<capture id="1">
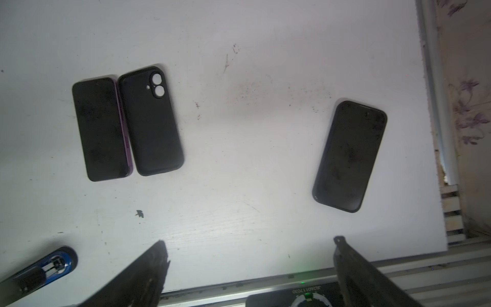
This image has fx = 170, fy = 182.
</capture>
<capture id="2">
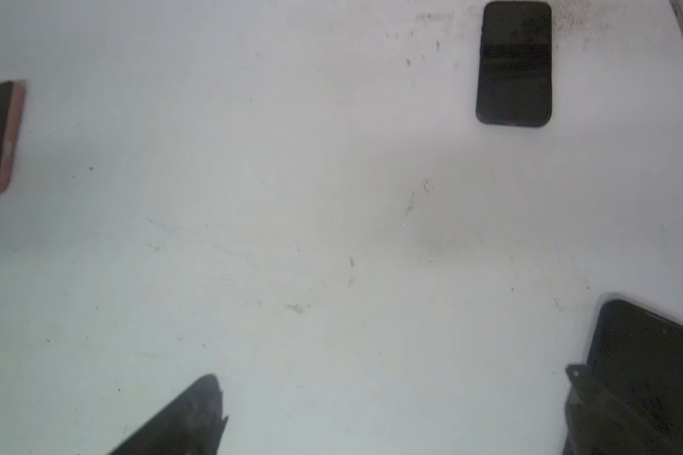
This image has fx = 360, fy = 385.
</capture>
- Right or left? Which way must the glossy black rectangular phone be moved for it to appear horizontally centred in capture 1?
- Right
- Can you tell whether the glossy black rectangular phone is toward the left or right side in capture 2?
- Right
